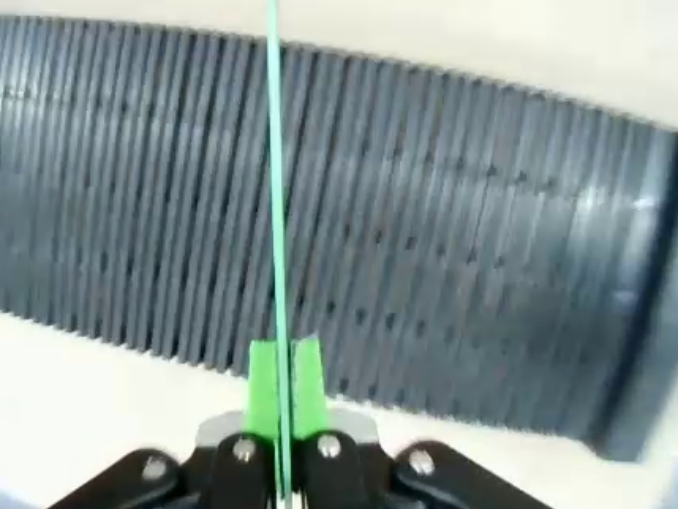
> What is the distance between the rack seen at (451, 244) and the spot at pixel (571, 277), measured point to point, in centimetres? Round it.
Looks like 7 centimetres.
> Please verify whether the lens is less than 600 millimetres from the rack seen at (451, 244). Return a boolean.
true
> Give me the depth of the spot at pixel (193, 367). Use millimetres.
About 311 millimetres.
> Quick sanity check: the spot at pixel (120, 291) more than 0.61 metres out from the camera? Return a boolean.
false
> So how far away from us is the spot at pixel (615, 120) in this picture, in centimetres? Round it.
Its depth is about 26 centimetres.
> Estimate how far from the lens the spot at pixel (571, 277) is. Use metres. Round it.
Its depth is about 0.28 metres.
